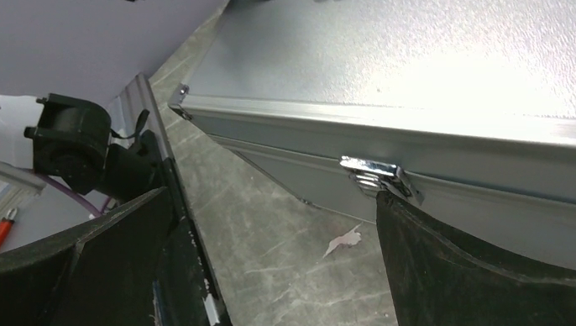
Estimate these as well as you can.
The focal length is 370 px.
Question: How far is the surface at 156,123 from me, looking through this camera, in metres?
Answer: 0.551 m

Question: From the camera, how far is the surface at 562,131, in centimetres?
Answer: 8.9 cm

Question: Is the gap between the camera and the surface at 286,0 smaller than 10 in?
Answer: Yep

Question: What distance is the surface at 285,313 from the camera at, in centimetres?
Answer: 29.0 cm

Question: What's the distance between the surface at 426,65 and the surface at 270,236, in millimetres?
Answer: 243 mm

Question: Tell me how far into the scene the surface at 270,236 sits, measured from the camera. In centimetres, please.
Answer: 33.5 cm

